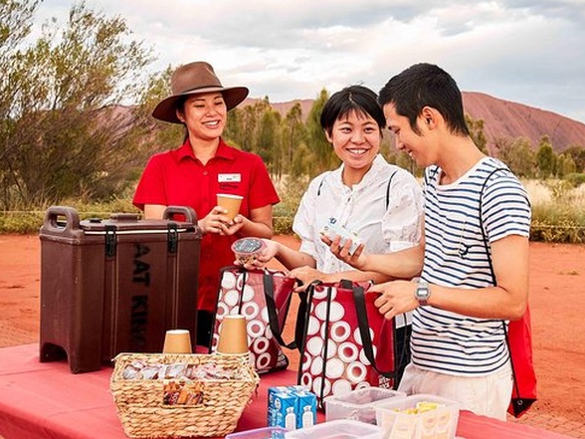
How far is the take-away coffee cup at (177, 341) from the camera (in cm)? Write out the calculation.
Edge pixels: (163, 341), (191, 341)
Physical size ≈ 7.8 cm
Size in pixels = 191 - 163 = 28 px
Focal length ≈ 940 px
Distance = focal length × physical size / size in pixels = 940 × 7.8 / 28 = 261.9 cm
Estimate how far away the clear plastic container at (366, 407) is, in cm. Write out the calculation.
Edge pixels: (325, 418), (405, 395)
Physical size ≈ 19.7 cm
Size in pixels = √((405 - 325)² + (418 - 395)²) = 83 px
Distance = focal length × physical size / size in pixels = 940 × 19.7 / 83 = 223.1 cm
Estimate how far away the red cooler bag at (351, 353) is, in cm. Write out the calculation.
Edge pixels: (323, 283), (323, 409)
Physical size ≈ 31.4 cm
Size in pixels = 409 - 283 = 126 px
Distance = focal length × physical size / size in pixels = 940 × 31.4 / 126 = 234.3 cm
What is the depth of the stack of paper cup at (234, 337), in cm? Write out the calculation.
Edge pixels: (232, 315), (232, 355)
Physical size ≈ 10.9 cm
Size in pixels = 355 - 315 = 40 px
Distance = focal length × physical size / size in pixels = 940 × 10.9 / 40 = 256.1 cm
